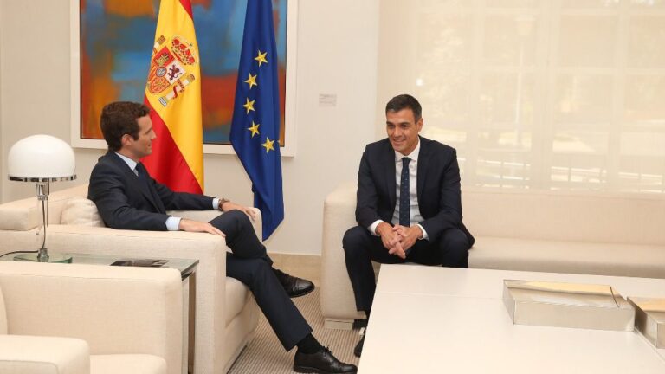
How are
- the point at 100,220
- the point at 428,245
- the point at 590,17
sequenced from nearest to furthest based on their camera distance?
the point at 100,220 → the point at 428,245 → the point at 590,17

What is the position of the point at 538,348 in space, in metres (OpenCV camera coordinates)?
(0.62, 0.49, 2.28)

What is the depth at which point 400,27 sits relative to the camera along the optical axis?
17.6ft

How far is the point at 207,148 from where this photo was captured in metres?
5.45

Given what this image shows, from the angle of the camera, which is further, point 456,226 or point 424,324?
point 456,226

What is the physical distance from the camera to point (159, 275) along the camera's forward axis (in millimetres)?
2486

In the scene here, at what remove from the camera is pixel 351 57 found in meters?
5.30

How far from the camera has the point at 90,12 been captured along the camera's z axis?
5.45 metres

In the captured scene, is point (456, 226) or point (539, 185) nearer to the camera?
point (456, 226)

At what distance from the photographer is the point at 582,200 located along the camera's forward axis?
182 inches

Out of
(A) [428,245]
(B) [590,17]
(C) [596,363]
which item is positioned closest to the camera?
(C) [596,363]

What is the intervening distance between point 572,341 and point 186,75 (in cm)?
298

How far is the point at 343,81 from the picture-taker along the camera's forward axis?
210 inches

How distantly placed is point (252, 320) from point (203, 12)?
2.52 metres

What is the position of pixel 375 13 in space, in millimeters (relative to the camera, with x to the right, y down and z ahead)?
(299, -1210, 5262)

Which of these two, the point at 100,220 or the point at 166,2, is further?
the point at 166,2

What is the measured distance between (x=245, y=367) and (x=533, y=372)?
1770mm

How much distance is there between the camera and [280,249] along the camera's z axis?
18.2 feet

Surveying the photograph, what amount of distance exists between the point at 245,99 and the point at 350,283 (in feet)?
4.77

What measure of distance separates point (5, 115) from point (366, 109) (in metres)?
2.72

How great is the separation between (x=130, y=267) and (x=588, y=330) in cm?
155

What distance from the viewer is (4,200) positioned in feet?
19.0

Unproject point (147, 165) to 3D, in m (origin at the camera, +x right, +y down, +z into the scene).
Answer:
(-1.09, -0.13, 4.47)
